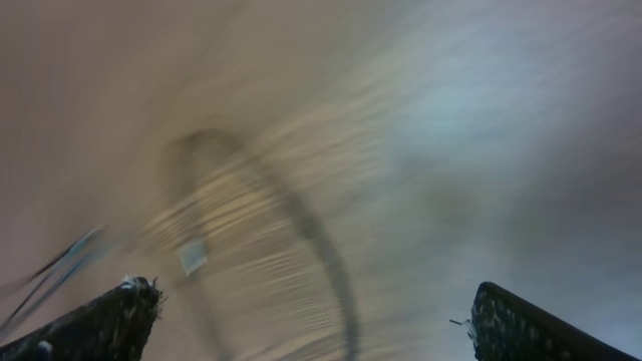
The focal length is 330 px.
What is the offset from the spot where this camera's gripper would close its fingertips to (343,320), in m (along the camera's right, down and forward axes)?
(0.020, 0.076, 0.159)

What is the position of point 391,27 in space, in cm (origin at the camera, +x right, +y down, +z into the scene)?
(4.6, -9.6, 20.5)

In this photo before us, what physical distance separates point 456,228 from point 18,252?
2.624 feet

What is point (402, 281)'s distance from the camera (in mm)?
224

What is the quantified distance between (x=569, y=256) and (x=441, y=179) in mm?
76

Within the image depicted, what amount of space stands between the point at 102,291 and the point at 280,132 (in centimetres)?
39.6

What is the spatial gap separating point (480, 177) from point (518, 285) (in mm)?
65

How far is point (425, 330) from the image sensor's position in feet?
0.721

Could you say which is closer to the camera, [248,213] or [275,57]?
[275,57]

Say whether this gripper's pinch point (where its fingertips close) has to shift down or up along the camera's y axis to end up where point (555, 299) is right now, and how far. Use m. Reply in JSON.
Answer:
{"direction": "down", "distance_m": 0.032}

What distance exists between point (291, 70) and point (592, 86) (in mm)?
183

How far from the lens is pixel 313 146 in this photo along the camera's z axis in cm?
24.7

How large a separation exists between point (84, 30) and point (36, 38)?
14.0 cm

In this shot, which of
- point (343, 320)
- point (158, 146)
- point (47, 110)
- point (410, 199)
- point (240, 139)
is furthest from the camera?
point (47, 110)

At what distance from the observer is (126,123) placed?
374 mm

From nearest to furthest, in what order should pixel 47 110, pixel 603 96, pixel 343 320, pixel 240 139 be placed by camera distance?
pixel 603 96
pixel 343 320
pixel 240 139
pixel 47 110

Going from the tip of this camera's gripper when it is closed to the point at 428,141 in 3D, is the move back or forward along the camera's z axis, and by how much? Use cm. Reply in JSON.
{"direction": "forward", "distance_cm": 10.8}

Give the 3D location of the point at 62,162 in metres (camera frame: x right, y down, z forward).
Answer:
(-0.377, -0.024, 0.476)

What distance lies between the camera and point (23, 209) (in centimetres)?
58.4

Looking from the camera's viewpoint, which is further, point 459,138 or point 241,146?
point 241,146

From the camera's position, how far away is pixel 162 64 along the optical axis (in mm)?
328

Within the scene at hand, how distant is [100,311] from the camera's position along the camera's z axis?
0.072 metres

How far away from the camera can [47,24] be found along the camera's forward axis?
0.444 meters

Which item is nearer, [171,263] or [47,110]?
[171,263]

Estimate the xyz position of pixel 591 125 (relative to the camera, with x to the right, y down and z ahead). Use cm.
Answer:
(13.6, -2.6, 16.1)

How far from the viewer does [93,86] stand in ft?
1.319

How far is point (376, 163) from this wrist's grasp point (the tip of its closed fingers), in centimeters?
14.1
